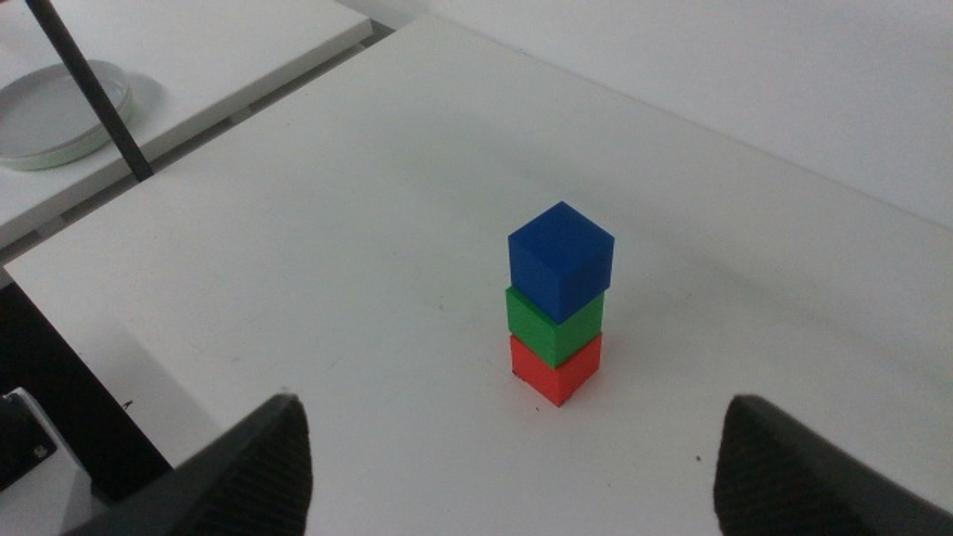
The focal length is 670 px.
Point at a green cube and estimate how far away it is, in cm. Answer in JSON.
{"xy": [554, 340], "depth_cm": 46.5}
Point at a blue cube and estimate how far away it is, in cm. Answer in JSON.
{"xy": [560, 246], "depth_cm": 43.4}
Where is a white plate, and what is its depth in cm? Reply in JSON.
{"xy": [51, 127], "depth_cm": 79.0}
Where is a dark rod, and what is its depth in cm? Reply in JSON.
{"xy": [130, 149], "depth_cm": 71.3}
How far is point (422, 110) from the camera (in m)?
0.776
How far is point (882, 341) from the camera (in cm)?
54.4
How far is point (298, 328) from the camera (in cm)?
59.5
